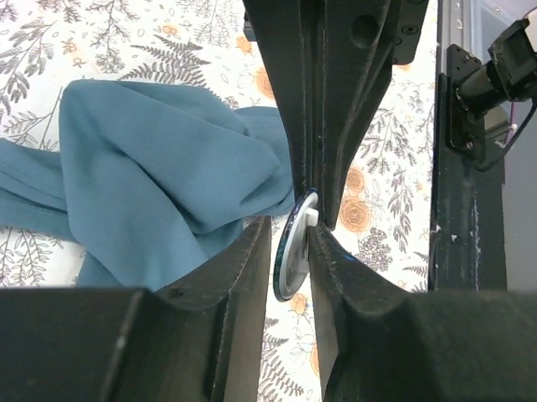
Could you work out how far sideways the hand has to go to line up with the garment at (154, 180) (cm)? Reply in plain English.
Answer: I'd say 10.3 cm left.
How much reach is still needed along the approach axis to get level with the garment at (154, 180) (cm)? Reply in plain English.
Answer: Roughly 9.5 cm.
